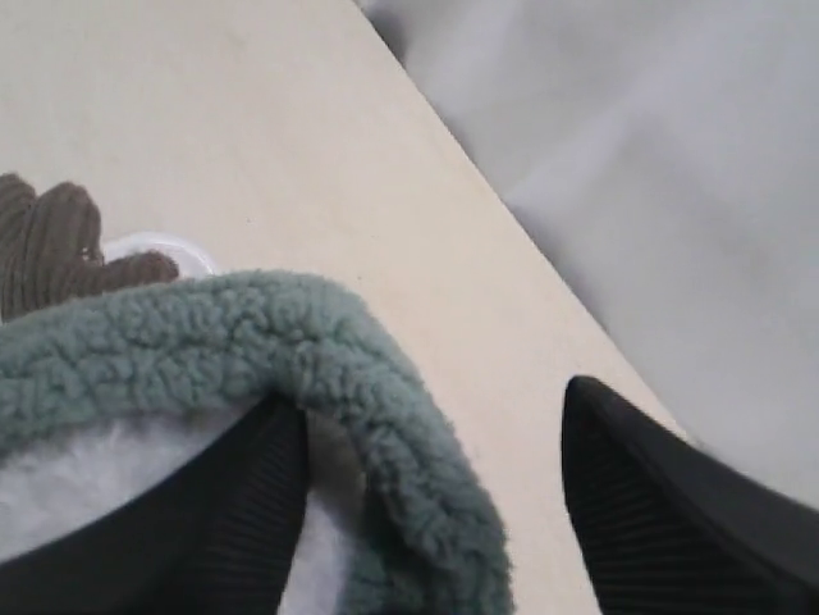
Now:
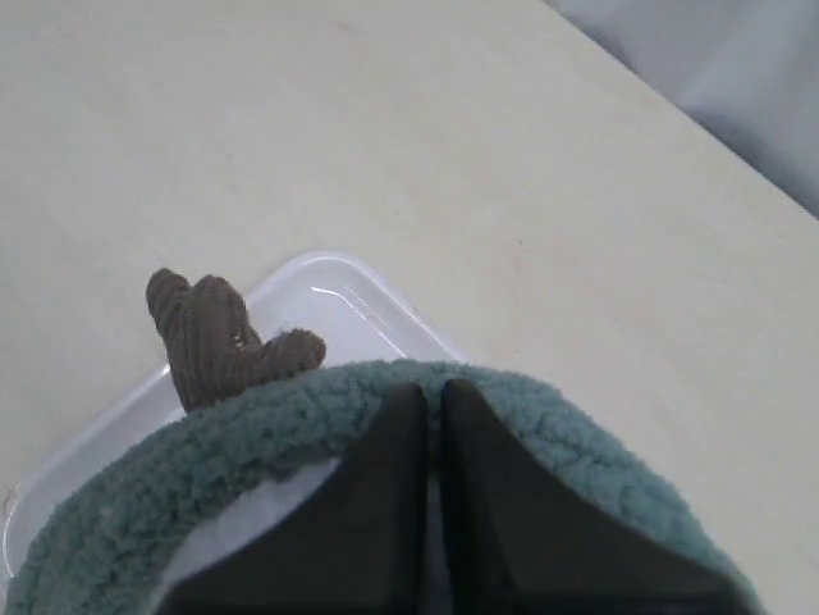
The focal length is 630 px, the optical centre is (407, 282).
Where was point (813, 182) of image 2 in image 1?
[592, 285]
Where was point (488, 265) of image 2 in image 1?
hidden
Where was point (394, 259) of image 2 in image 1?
[240, 261]
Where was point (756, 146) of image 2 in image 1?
[556, 247]
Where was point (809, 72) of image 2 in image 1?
[603, 194]
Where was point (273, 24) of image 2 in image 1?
[163, 17]
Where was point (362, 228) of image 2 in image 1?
[214, 225]
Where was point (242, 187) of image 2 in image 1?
[95, 153]
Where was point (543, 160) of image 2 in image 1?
[390, 211]
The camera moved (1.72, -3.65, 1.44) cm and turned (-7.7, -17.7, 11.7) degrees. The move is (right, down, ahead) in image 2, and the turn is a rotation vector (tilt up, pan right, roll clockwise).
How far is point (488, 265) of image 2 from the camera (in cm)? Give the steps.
Match in image 1: hidden, so can't triangulate
Depth by eye ≈ 32.7 cm
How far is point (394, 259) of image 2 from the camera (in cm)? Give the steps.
Match in image 1: (240, 261)
Lens distortion: small
Without the rotation = (240, 261) rotated by (7.7, 17.7, -11.7) degrees = (427, 191)
Shift in y = 191 - 259 = -68 px
Pixels from centre = 191 - 282 = -91 px
Depth = (focal length * move down - pixels from centre * move ahead) / shift = (630 * (-3.65) - (-91) * 1.44) / (-68) = (-2299.5 - (-131.04)) / (-68) = -2168.46 / (-68) = 31.9 cm
